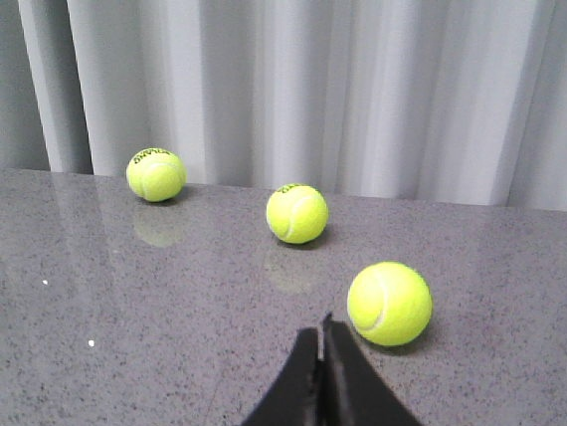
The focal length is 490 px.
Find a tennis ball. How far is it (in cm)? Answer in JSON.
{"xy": [390, 303], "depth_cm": 37.0}
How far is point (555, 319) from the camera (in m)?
0.45
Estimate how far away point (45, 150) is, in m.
0.73
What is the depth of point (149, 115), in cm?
69.2
